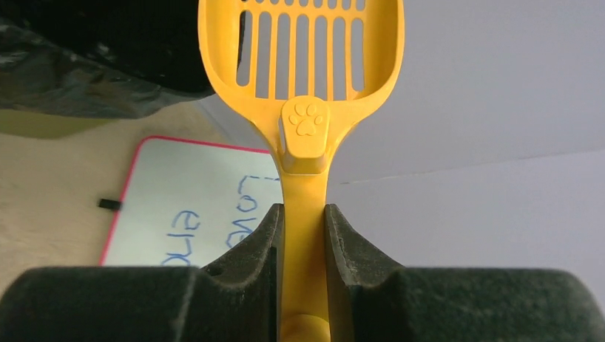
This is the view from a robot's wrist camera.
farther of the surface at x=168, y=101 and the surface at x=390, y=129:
surface at x=390, y=129
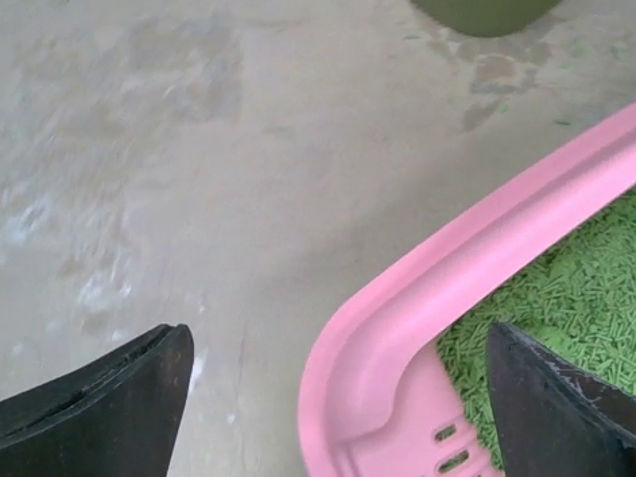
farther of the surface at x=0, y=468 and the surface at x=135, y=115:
surface at x=135, y=115
